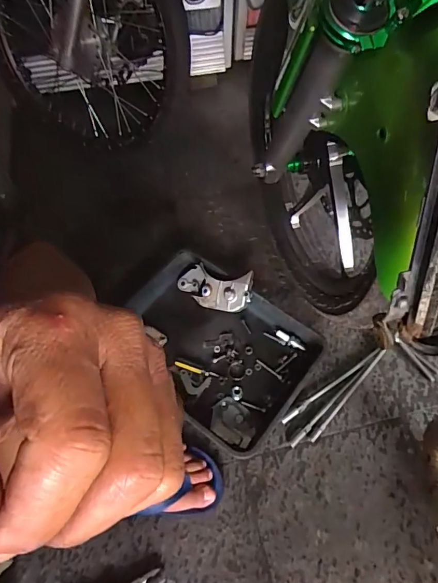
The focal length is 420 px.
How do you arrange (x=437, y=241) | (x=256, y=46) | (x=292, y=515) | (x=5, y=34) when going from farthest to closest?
(x=5, y=34) > (x=256, y=46) > (x=292, y=515) > (x=437, y=241)

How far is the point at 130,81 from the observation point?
0.905 m

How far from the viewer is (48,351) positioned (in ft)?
0.385

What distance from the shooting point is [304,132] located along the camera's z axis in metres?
0.530

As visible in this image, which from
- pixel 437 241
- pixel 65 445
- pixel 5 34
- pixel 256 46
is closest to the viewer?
pixel 65 445

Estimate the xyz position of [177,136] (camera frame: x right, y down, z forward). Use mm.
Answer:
(-106, -392, 1046)

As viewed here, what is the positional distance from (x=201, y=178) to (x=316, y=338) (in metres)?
0.506

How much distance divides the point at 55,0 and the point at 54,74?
15.1 cm

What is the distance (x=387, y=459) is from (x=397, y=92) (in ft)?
1.842

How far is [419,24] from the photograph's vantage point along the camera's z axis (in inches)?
14.84

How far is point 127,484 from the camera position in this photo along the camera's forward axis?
117 millimetres

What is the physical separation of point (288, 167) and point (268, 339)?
319mm

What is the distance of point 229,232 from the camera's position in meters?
0.944

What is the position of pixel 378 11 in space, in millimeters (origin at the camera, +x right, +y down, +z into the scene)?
(135, -238, 351)

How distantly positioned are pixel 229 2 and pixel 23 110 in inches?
23.32

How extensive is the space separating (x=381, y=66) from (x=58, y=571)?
77.2 centimetres

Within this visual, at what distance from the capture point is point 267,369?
0.767m

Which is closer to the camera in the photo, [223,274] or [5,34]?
[223,274]

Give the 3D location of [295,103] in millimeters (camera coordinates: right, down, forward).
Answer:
(92, -225, 496)

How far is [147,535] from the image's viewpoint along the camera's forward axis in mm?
637

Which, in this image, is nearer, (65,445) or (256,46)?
(65,445)

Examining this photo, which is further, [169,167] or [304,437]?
[169,167]

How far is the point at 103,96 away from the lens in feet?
3.491
